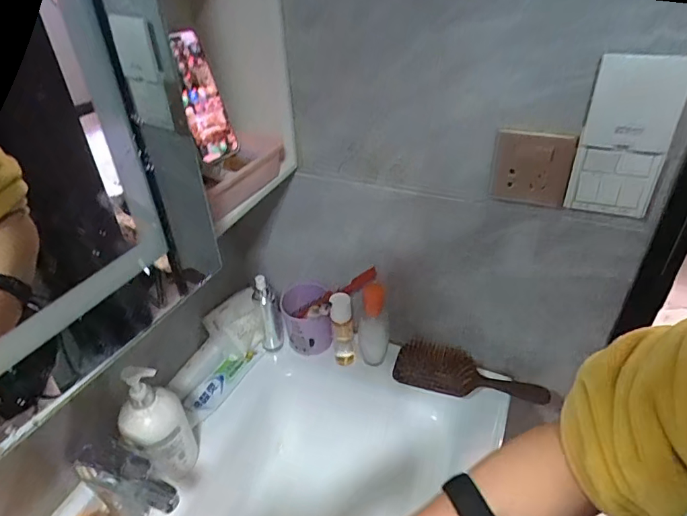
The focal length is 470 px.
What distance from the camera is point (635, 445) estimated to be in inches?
11.19

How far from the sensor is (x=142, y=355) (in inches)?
27.73

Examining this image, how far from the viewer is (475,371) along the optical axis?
0.758 m

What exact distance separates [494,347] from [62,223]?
27.45 inches

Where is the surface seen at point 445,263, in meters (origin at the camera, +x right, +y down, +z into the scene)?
(0.151, 0.008, 0.703)

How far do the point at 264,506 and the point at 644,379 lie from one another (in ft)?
2.093

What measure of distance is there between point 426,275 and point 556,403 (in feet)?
0.926

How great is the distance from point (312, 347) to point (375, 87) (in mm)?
441

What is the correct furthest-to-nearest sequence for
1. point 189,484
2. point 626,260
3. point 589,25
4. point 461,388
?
point 461,388, point 189,484, point 626,260, point 589,25

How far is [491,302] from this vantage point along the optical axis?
716 mm

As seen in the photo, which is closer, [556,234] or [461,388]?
[556,234]

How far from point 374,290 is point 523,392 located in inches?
11.02

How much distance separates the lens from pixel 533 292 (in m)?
0.681

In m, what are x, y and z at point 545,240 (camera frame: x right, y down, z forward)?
(0.262, -0.022, 0.612)

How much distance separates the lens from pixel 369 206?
0.695 metres

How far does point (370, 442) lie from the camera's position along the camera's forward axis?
756 millimetres

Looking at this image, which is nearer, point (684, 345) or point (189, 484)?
point (684, 345)

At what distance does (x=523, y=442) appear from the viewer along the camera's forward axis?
385 mm

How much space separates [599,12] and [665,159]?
17.4cm

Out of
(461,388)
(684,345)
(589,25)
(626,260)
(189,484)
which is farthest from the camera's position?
(461,388)

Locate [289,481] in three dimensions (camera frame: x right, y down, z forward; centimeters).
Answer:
(-8.7, 35.9, 76.0)

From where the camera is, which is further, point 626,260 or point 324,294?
point 324,294

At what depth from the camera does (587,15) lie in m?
0.410
